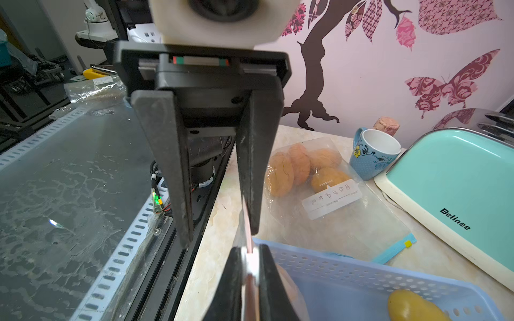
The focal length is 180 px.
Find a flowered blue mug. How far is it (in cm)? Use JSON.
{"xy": [372, 153], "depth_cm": 38.7}
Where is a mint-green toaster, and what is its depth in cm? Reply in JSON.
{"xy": [459, 181], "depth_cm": 31.3}
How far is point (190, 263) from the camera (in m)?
0.304
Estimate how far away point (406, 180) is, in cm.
38.1
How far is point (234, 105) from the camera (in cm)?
11.5
